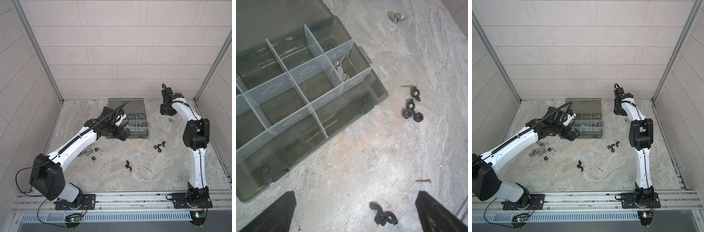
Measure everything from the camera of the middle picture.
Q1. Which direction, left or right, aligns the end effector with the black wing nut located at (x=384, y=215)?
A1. right

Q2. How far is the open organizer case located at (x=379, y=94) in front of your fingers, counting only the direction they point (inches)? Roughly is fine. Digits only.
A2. 9

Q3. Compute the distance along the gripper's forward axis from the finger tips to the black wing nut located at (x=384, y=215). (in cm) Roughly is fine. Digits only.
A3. 10

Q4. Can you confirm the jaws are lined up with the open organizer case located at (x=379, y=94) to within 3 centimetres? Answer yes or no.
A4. no

